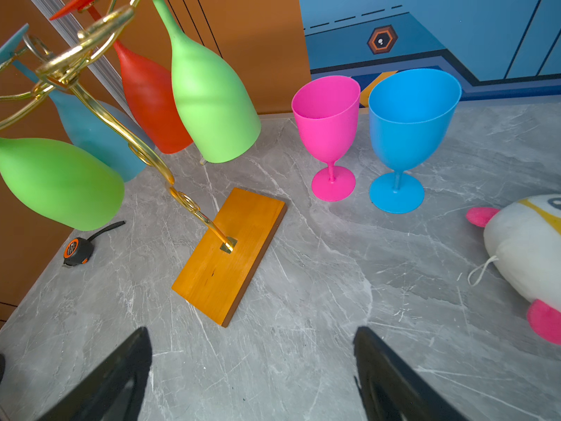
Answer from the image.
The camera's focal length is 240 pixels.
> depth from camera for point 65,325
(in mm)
Approx. 431 mm
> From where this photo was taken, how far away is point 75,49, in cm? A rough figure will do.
Approx. 15 cm
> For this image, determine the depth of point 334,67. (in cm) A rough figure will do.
Approx. 49 cm
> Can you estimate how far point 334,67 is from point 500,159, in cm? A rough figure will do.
Approx. 31 cm
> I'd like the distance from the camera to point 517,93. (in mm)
Approx. 454 mm
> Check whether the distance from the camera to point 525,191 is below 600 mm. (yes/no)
Yes
